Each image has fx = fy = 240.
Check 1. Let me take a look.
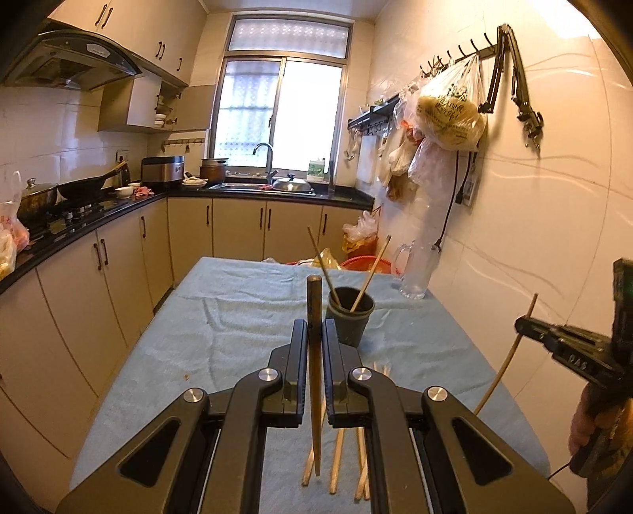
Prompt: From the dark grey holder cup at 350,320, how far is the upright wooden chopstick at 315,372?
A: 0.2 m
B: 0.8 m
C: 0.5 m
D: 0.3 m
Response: D

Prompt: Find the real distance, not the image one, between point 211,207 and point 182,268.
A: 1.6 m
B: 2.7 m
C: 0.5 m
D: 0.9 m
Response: C

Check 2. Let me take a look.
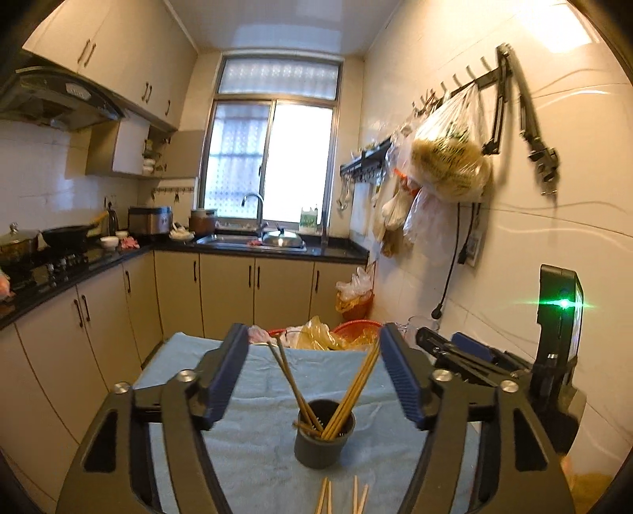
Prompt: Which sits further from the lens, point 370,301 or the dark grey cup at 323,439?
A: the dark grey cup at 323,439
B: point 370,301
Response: B

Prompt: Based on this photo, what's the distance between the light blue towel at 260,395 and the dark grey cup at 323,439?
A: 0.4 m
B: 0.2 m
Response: B

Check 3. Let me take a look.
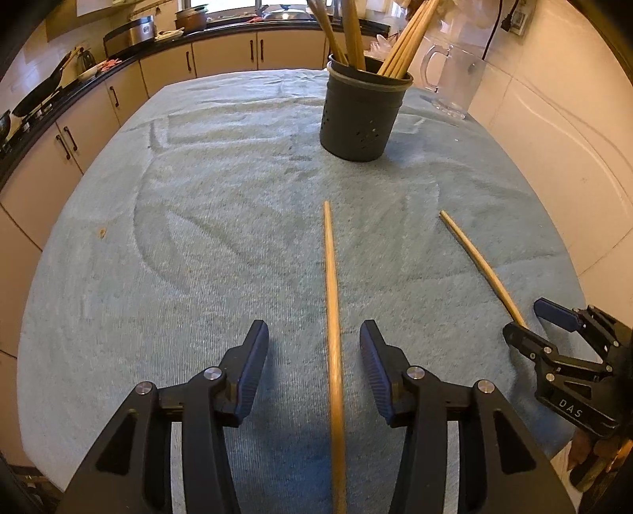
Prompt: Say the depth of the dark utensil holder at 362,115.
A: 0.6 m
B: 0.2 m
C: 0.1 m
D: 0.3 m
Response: B

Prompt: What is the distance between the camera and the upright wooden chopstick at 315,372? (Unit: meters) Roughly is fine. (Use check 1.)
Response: 0.1 m

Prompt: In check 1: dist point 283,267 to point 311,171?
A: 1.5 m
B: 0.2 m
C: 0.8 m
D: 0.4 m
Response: A

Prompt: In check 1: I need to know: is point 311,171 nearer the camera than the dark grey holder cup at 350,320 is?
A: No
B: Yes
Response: A

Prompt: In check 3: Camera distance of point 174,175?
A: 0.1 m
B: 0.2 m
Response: B

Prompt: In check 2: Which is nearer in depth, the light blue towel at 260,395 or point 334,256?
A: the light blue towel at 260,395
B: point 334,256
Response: A

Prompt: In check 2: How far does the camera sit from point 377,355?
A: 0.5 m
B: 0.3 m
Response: B

